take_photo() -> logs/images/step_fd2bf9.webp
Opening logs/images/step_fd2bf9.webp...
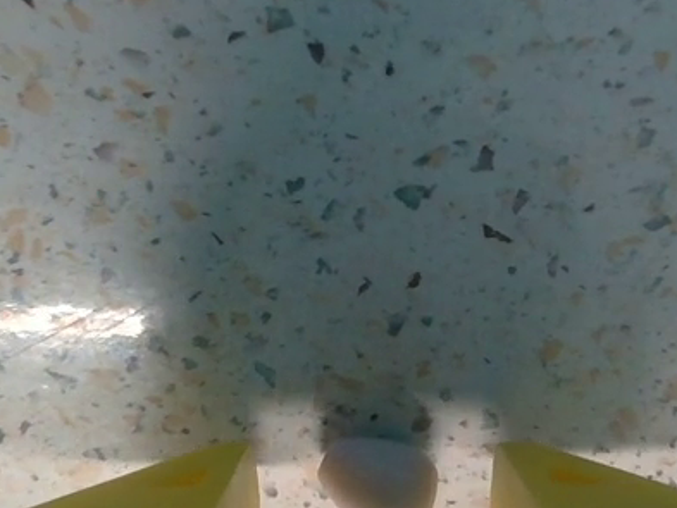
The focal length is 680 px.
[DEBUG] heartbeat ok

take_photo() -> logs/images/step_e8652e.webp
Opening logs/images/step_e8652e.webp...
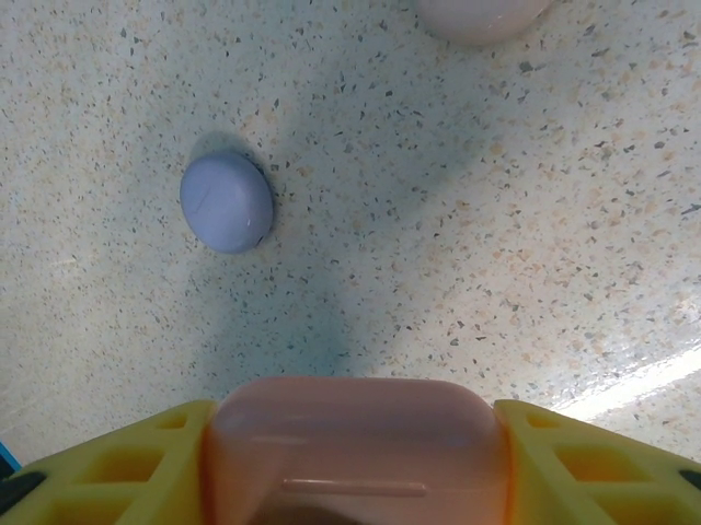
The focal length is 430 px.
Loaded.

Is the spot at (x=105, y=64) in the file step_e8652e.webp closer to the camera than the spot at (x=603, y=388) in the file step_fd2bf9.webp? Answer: No.
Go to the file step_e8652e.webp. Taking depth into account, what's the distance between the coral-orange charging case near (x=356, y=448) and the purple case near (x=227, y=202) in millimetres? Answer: 144
